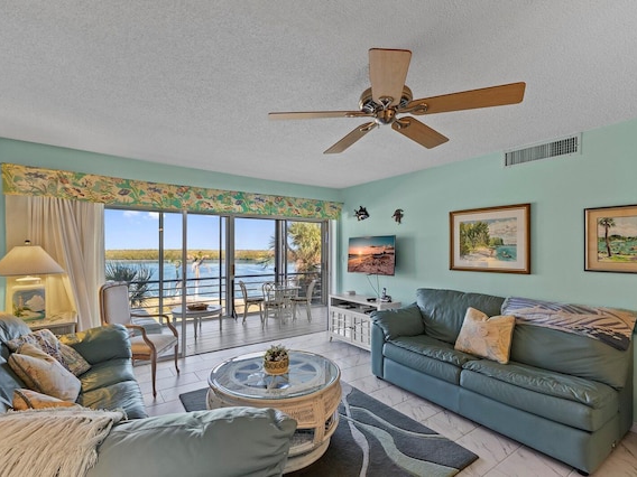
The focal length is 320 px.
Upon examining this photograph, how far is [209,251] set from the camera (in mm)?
5420

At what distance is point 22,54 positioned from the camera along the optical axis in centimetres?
179

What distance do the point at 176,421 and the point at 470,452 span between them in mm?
2142

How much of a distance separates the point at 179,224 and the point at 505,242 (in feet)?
13.0

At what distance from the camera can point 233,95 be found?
224cm

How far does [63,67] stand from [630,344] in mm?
4285

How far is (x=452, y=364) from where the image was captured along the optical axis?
2746 mm

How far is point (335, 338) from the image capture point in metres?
4.78

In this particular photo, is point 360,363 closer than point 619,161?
No

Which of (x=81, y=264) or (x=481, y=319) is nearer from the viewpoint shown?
(x=481, y=319)

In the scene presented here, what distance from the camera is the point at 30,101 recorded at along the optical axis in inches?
92.9

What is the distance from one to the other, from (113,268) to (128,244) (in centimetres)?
34

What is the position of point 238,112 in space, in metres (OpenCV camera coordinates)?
(-0.62, -0.98, 2.51)

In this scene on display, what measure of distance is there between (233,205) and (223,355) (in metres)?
2.02

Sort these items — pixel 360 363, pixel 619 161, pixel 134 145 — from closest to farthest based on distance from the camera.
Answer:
pixel 619 161 < pixel 134 145 < pixel 360 363

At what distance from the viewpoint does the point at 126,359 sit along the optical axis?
2720 millimetres

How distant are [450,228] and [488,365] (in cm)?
177

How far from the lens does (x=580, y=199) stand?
2884mm

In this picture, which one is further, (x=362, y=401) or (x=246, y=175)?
(x=246, y=175)

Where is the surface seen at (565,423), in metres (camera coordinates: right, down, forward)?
(1.60, 1.20, 2.09)

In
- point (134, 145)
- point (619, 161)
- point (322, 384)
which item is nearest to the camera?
point (322, 384)

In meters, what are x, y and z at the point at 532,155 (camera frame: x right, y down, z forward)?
(2.11, -0.82, 3.19)

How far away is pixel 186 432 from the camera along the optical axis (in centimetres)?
91
